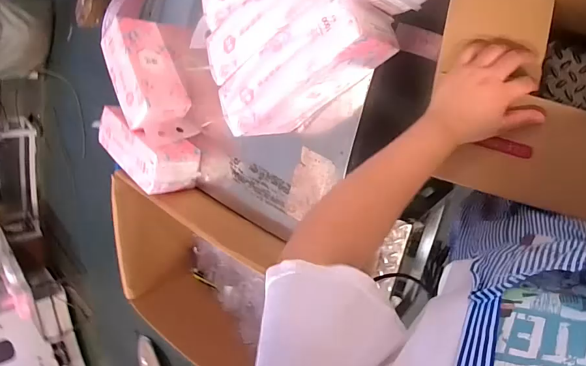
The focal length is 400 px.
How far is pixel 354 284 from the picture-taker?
1.078 feet

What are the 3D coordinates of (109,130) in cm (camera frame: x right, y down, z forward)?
(-42.9, -9.7, 84.3)

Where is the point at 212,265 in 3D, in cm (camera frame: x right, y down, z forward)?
(-23.8, 23.0, 111.1)

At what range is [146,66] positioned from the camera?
2.611 feet

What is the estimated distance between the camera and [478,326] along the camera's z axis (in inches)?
9.08

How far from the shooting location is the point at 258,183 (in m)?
0.75

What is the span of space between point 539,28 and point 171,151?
67.5cm

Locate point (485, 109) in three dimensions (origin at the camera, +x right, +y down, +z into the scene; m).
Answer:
(0.205, -0.079, 0.391)

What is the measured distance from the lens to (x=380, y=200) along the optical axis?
0.37 m

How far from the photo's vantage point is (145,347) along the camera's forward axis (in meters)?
3.13

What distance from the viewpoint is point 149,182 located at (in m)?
0.76

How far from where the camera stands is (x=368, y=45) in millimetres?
489

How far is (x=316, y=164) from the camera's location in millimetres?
673

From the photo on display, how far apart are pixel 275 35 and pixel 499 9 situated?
300mm

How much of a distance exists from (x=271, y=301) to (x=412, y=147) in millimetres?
205
